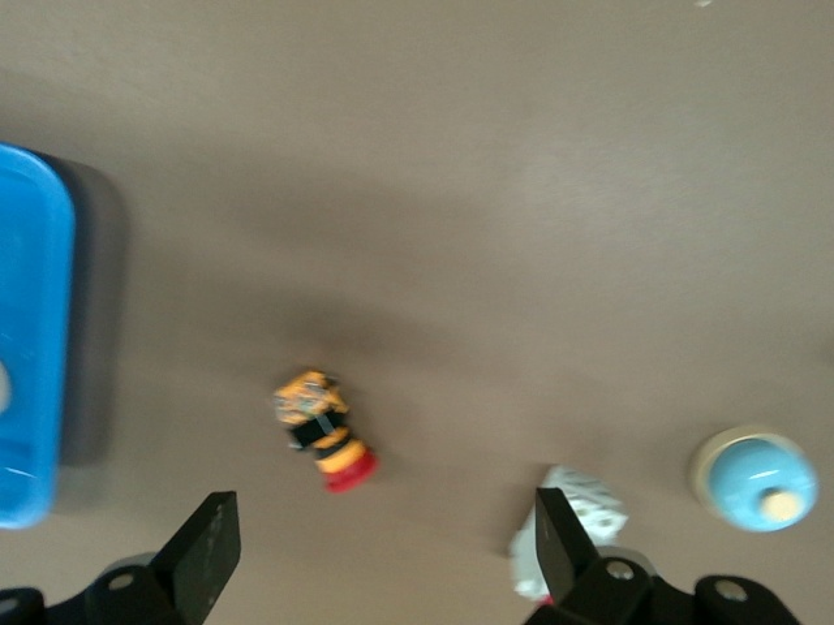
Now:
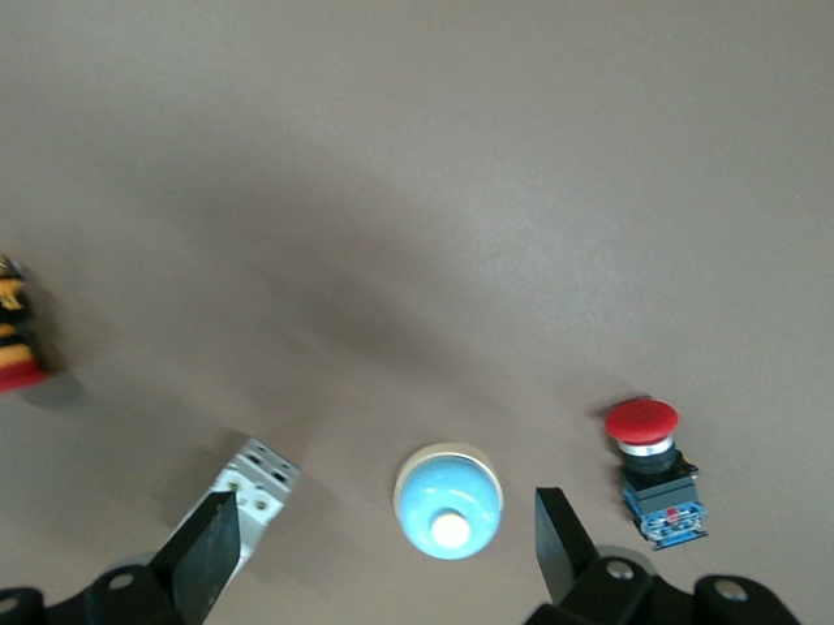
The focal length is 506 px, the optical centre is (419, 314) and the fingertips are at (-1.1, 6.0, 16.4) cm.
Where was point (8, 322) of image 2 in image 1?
[342, 425]
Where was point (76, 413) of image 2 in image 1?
[403, 482]
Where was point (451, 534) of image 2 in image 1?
[783, 509]
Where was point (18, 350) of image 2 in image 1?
[356, 446]
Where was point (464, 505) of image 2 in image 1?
[781, 482]
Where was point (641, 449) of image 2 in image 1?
out of view
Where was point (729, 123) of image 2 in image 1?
out of view
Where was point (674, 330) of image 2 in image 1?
out of view
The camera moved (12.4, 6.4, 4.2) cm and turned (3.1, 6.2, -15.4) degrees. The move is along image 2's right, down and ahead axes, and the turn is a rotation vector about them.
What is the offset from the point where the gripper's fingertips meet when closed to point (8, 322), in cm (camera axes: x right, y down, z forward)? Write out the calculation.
Same point in image 1: (342, 425)
Lens distortion: small
With the camera's turn undone = (342, 425) rotated by (-3.1, -6.2, 15.4) degrees = (252, 424)
Disparity in x = 252 − 8 = 244 px
Pixels from centre = 252 − 419 = -167 px
Depth = (focal length × move right − pixels from centre × move ahead) / disparity = (506 × 12.4 − (-167) × 4.2) / 244 = (6274.4 − (-701.4)) / 244 = 6975.8 / 244 = 28.6 cm
Right of the camera ≈ -23.6 cm
Down from the camera ≈ 0.4 cm
From the fingertips = (right, down, depth) − fingertips = (-23.6, 0.4, 28.6) − (-1.1, 6.0, 16.4) = (-22.5, -5.6, 12.2) cm
Would closing now pinch that exact spot? no
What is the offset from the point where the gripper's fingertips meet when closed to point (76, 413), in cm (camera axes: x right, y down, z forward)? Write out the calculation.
Same point in image 1: (403, 482)
Lens distortion: small
With the camera's turn undone = (403, 482) rotated by (-3.1, -6.2, 15.4) degrees = (298, 497)
Disparity in x = 298 − 76 = 222 px
Pixels from centre = 298 − 419 = -121 px
Depth = (focal length × move right − pixels from centre × move ahead) / disparity = (506 × 12.4 − (-121) × 4.2) / 222 = (6274.4 − (-508.2)) / 222 = 6782.6 / 222 = 30.6 cm
Right of the camera ≈ -21.1 cm
Down from the camera ≈ 6.0 cm
From the fingertips = (right, down, depth) − fingertips = (-21.1, 6.0, 30.6) − (-1.1, 6.0, 16.4) = (-20.0, 0.0, 14.2) cm
Would closing now pinch that exact spot? no
